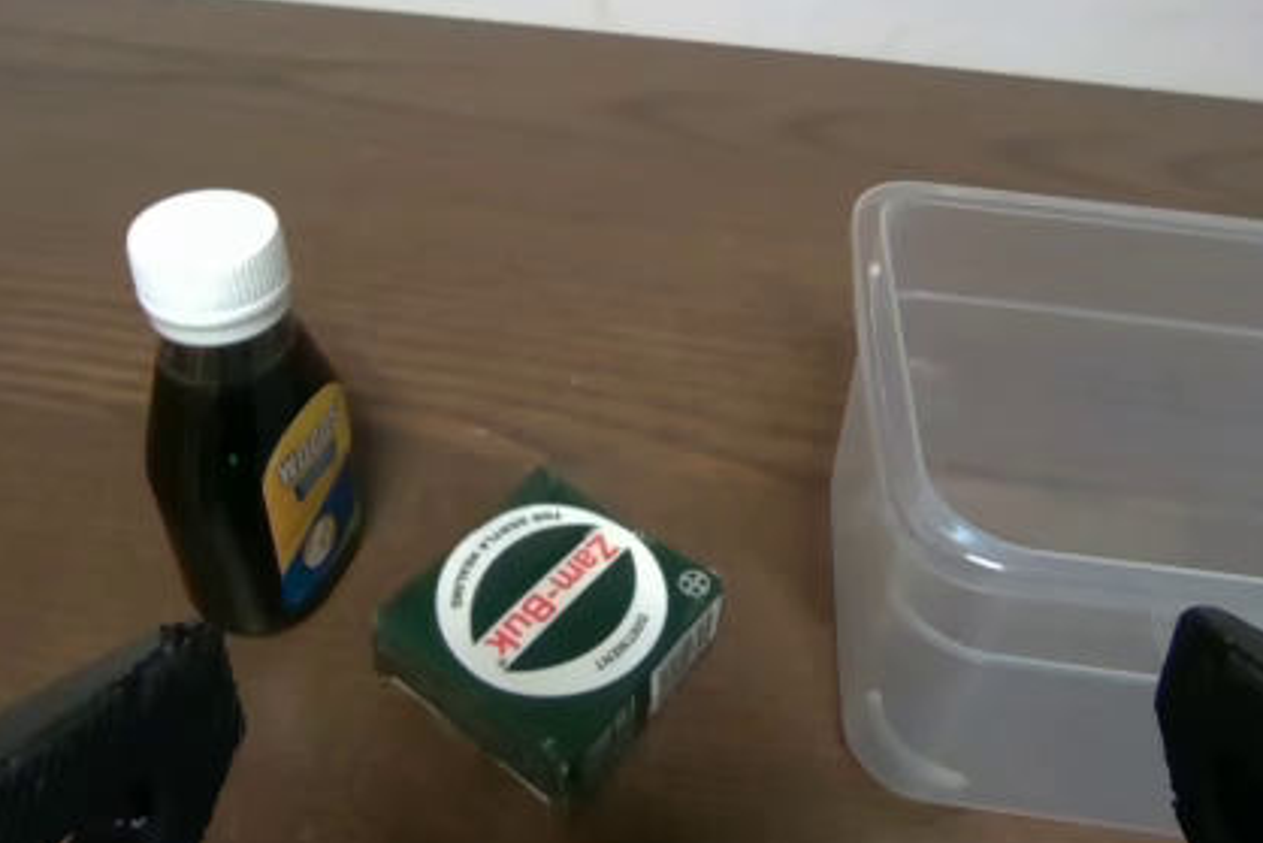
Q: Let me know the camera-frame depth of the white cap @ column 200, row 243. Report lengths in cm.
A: Somewhere near 20.1 centimetres.
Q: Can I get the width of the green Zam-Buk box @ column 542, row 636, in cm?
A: The green Zam-Buk box @ column 542, row 636: about 6.3 centimetres.
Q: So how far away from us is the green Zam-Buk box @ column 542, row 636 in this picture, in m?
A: Its depth is about 0.231 metres.
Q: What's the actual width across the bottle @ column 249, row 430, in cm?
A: I'd say 4.4 centimetres.
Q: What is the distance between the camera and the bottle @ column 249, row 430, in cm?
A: Somewhere near 21.5 centimetres.
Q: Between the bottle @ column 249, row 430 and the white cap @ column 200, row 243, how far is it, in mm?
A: It comes to 43 millimetres.
